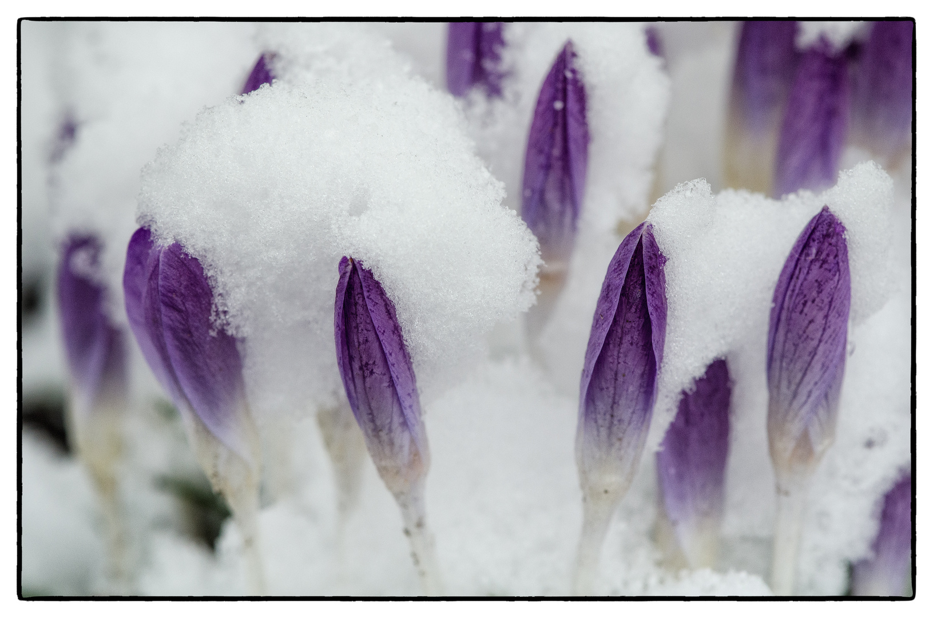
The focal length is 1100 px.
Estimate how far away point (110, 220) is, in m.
0.156
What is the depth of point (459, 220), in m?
0.131
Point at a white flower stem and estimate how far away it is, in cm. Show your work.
Position in the image: (787, 533)
Edge pixels: (780, 595), (795, 476)
Size in the image = sqrt((795 - 780)^2 + (595 - 476)^2) = 120 px
Physical size: about 1.6 cm
Depth = focal length * physical size / size in the image = 1100 * 1.6 / 120 = 14.7 cm
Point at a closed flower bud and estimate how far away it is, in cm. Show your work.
Position in the image: (698, 465)
Edge pixels: (689, 564), (715, 360)
Size in the image = sqrt((715 - 689)^2 + (564 - 360)^2) = 206 px
Physical size: about 2.7 cm
Depth = focal length * physical size / size in the image = 1100 * 2.7 / 206 = 14.4 cm
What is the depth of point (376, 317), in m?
0.123
